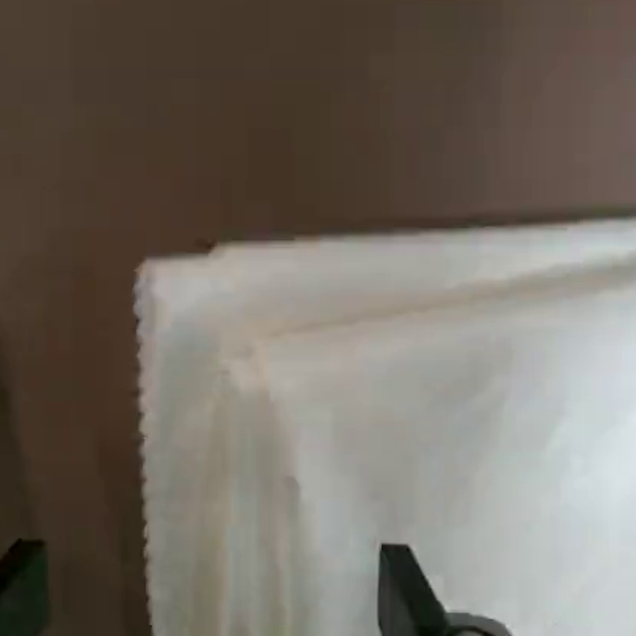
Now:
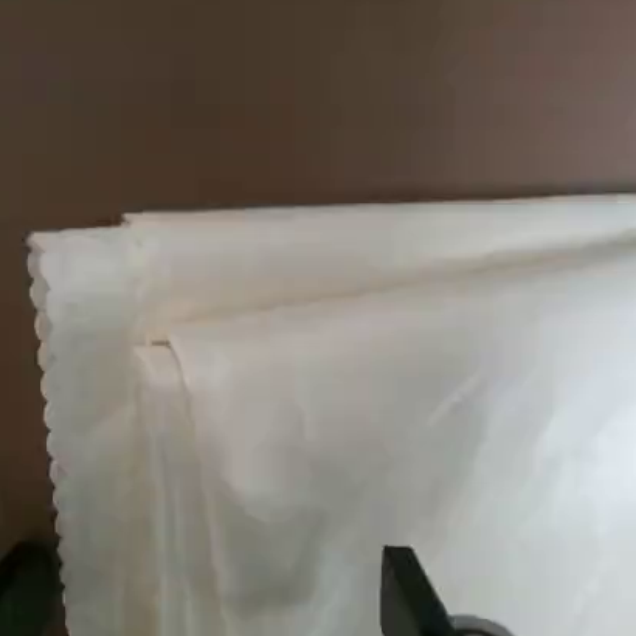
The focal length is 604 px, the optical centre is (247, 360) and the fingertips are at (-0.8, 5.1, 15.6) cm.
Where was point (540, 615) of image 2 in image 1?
[544, 595]
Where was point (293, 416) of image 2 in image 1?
[347, 419]
